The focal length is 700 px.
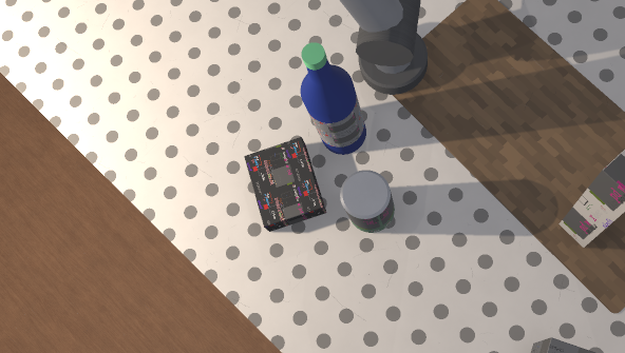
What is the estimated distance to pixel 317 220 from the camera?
1130 millimetres

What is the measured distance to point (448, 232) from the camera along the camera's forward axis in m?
1.089

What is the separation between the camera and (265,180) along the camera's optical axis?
3.680ft

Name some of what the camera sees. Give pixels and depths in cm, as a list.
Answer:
- box (284, 184): 111.4 cm
- can (367, 200): 101.1 cm

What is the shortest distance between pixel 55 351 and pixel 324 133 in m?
1.452

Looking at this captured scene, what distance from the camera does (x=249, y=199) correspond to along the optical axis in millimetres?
1160

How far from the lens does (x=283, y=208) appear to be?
1.104 meters

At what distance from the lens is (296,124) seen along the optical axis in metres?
1.182

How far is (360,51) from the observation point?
104.3 cm

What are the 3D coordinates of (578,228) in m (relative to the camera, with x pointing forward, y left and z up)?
(0.999, -0.384, -0.075)

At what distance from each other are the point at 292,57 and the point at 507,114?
37.7 cm

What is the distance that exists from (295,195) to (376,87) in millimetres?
226

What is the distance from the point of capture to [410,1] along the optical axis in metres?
1.023

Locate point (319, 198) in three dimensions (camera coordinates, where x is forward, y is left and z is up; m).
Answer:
(1.098, -0.011, -0.035)

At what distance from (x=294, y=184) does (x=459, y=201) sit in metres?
0.264
